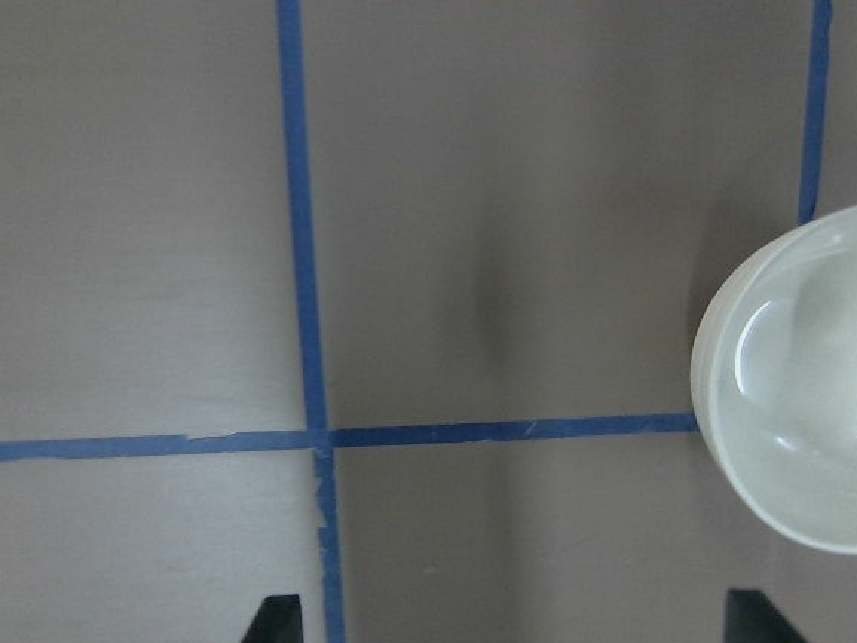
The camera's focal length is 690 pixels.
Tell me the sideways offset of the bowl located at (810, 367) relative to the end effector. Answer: 16.7 cm to the right
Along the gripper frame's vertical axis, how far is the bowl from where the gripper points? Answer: 3.1 cm up
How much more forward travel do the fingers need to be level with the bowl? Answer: 19.7 cm
